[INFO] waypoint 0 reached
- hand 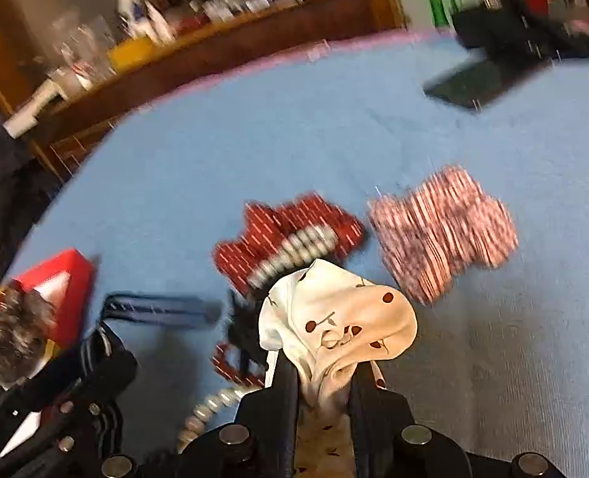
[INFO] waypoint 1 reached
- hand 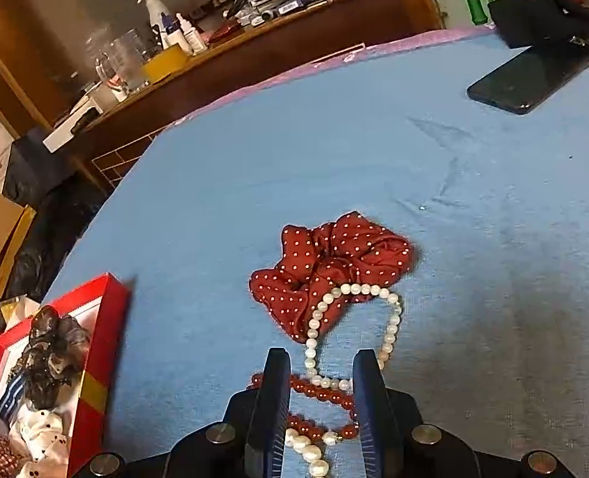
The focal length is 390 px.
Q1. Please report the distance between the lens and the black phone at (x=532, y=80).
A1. 30.0 cm

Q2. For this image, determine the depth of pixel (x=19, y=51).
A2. 98.6 cm

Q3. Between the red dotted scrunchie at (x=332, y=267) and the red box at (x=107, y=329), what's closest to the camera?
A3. the red dotted scrunchie

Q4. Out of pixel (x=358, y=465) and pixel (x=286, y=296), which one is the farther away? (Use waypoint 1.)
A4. pixel (x=286, y=296)

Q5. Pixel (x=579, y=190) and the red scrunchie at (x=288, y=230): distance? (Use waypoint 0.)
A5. 21.7 cm

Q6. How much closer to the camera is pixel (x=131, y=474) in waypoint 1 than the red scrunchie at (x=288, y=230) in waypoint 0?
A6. 19.0 cm

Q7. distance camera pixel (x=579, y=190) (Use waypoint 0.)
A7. 22.4 cm

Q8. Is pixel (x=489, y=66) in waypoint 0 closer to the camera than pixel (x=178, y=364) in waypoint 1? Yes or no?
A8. no

